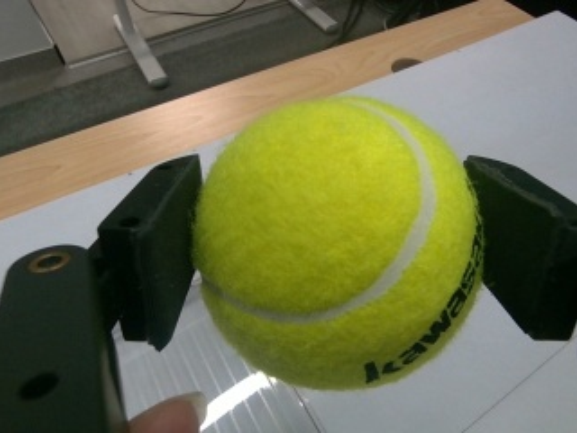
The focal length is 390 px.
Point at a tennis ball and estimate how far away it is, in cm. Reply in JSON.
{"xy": [336, 248], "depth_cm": 7.7}
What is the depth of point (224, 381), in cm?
24.1
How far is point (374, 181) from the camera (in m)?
0.079
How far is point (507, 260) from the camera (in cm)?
9.1
